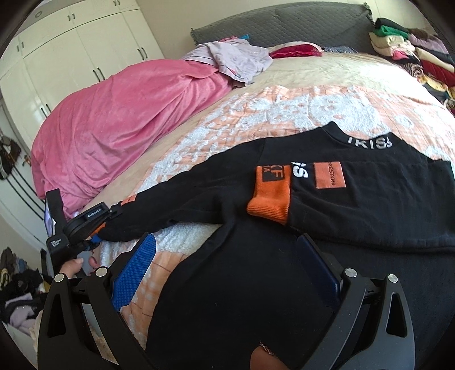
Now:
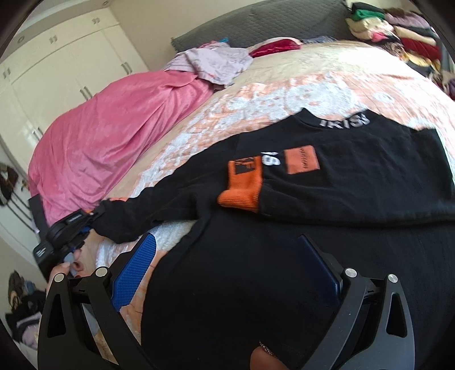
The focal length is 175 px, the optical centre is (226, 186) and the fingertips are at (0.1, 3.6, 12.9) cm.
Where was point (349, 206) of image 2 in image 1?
[372, 229]
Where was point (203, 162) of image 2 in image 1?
[226, 163]
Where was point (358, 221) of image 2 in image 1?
[378, 244]
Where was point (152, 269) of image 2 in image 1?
[168, 273]
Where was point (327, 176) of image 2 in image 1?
[353, 196]
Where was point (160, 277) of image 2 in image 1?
[177, 282]
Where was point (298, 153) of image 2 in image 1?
[326, 168]
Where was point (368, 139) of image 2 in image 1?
[391, 163]
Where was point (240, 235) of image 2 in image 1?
[267, 247]
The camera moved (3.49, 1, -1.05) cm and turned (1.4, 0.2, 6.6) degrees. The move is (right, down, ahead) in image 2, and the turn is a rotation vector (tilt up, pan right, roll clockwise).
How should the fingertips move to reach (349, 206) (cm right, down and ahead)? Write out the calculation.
Same point in image 1: (372, 229)
Lens distortion: too large to triangulate
Depth by eye ≈ 14.4 cm
Right of the camera ≈ 12.5 cm
Down from the camera ≈ 2.0 cm
From the fingertips = (right, down, depth) − fingertips = (12.5, 2.0, 14.4) − (0.1, 3.6, 12.9) = (12.4, -1.6, 1.5) cm
Between the fingers? no
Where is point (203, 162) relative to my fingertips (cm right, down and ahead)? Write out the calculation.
Same point in image 1: (226, 163)
Lens distortion: small
Without the rotation = (226, 163) rotated by (-1.4, -0.2, -6.6) degrees = (223, 168)
Parallax in x = 223 − 203 = 20 px
Pixels from centre = 223 − 226 = -3 px
Depth = (focal length × move right − pixels from centre × move ahead) ÷ parallax = (175 × 3.49 − (-3) × (-1.05)) ÷ 20 = (610.75 − 3.15) ÷ 20 = 607.6 ÷ 20 = 30.4 cm
Right of the camera = (x − centre x) × depth ÷ focal length = (203 − 226) × 30.4 ÷ 175 = -4.0 cm
Down from the camera = (y − centre y) × depth ÷ focal length = (162 − 186) × 30.4 ÷ 175 = -4.2 cm
From the fingertips = (right, down, depth) − fingertips = (-4.0, -4.2, 30.4) − (0.1, 3.6, 12.9) = (-4.1, -7.8, 17.5) cm
Between the fingers? no
